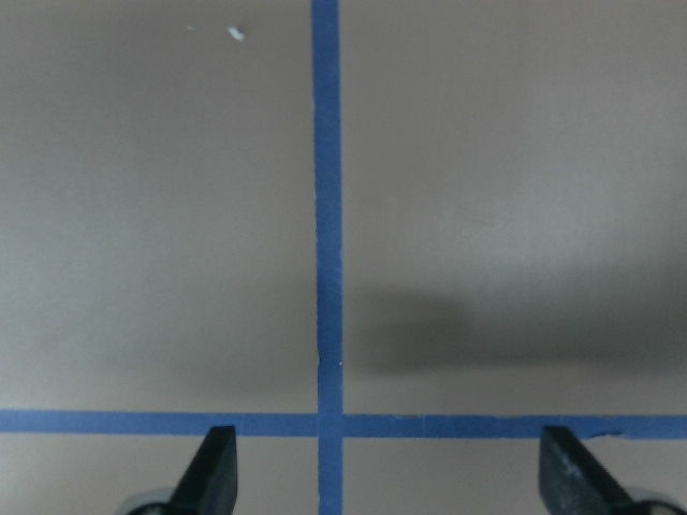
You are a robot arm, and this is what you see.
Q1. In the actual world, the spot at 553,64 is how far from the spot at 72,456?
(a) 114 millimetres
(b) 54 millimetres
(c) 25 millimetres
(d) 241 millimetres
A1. (d) 241 millimetres

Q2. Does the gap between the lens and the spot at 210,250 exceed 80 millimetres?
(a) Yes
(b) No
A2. (a) Yes

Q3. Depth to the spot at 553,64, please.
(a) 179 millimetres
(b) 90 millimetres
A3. (a) 179 millimetres

